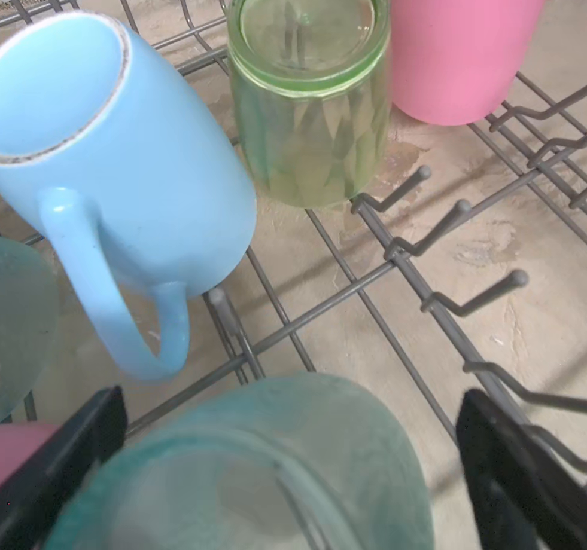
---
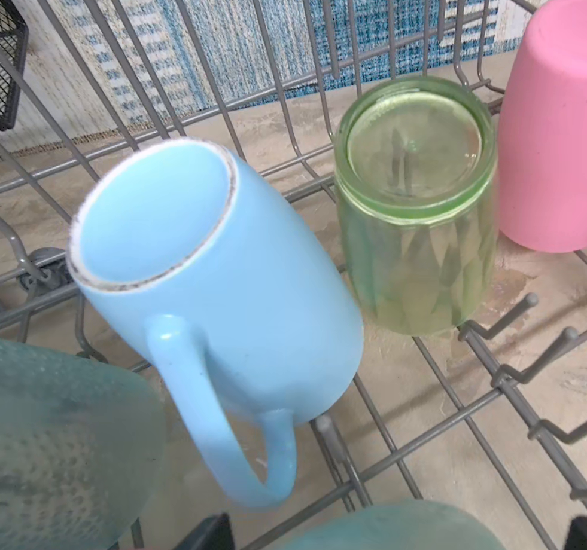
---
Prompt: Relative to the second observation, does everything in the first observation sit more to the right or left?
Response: Left

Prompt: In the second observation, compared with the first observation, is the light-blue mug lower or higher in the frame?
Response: Lower

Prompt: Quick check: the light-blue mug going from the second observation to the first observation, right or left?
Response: Left

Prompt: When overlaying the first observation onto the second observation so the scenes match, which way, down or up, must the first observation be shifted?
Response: Down

